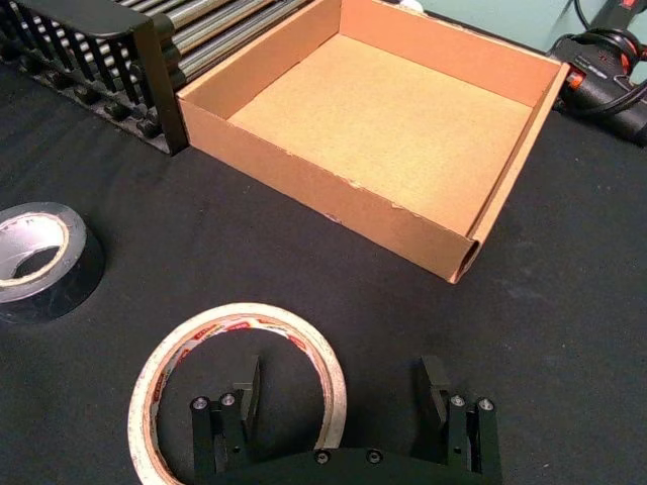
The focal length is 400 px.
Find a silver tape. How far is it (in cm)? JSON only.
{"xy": [64, 289], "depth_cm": 19.0}
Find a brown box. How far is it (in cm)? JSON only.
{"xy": [304, 193], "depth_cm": 24.1}
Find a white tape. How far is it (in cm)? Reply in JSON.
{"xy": [235, 318], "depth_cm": 20.1}
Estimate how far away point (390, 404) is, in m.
0.184
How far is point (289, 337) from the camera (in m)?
0.199
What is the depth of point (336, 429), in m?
0.173
